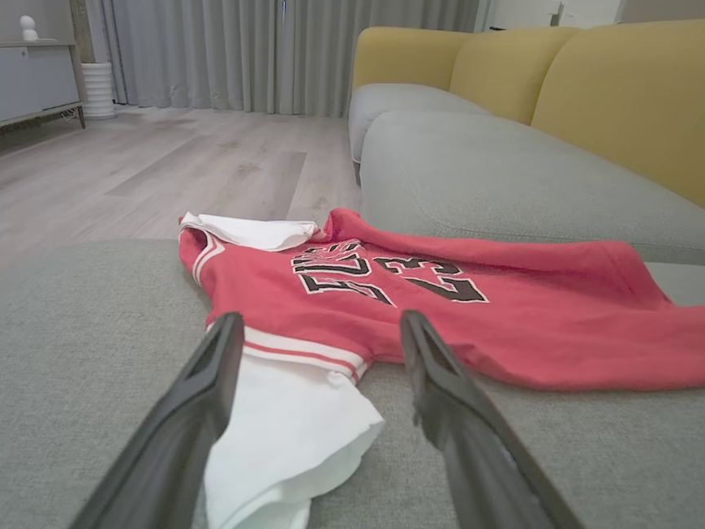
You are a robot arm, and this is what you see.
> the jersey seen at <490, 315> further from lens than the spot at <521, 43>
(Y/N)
N.
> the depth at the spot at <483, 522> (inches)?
2.4 in.
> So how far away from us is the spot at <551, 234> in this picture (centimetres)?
58.8 cm.
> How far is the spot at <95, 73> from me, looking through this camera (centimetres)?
256.6 cm.
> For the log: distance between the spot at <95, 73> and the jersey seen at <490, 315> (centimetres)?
320.2 cm.
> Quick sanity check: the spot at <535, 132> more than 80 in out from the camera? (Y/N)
N.
